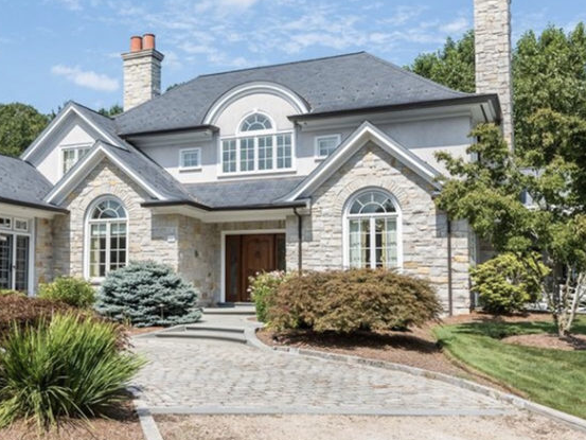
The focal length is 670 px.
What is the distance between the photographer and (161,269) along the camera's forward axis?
16461mm

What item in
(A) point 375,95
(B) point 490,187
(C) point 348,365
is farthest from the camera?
(A) point 375,95

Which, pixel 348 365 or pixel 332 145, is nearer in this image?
pixel 348 365

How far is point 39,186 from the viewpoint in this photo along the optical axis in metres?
22.0

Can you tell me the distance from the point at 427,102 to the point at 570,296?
6907 millimetres

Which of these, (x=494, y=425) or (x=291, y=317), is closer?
(x=494, y=425)

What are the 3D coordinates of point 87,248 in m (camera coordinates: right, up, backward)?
(-6.21, -0.88, -19.90)

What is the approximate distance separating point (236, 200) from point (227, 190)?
129 centimetres

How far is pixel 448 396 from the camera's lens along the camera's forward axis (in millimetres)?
9350

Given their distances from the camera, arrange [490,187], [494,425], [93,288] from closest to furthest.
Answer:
[494,425] < [490,187] < [93,288]

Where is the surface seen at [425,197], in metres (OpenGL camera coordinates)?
(3.30, 0.59, -17.68)

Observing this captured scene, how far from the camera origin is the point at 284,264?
21.0 m

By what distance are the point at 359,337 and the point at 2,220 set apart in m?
11.7

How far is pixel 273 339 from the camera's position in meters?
13.3

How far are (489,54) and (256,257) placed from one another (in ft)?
30.7

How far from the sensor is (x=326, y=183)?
1844cm

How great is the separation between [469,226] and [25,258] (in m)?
12.7

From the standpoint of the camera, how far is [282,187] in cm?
2072

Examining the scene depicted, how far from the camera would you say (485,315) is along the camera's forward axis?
17580 mm

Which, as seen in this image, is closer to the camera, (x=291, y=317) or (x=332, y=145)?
(x=291, y=317)

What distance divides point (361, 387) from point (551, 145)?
6395 millimetres

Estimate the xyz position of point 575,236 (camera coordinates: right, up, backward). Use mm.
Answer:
(4856, -264, -12516)

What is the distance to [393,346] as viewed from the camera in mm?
12602
